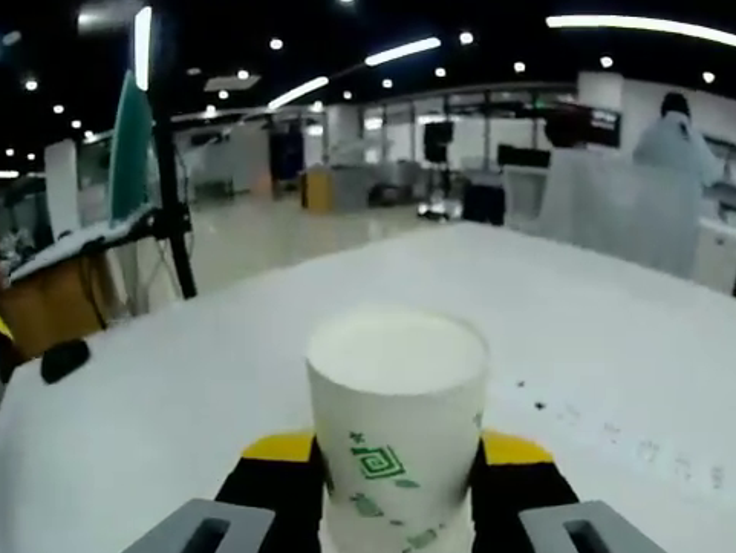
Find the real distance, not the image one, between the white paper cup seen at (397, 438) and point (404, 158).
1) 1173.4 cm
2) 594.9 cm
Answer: 2
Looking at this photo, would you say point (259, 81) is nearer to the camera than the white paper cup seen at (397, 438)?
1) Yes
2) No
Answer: 2
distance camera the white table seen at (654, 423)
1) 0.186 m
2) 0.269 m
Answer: 1
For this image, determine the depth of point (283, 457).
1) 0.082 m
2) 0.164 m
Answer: 1
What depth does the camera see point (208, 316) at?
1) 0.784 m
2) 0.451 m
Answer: 2
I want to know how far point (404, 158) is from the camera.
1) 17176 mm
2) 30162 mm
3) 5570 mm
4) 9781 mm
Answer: 3
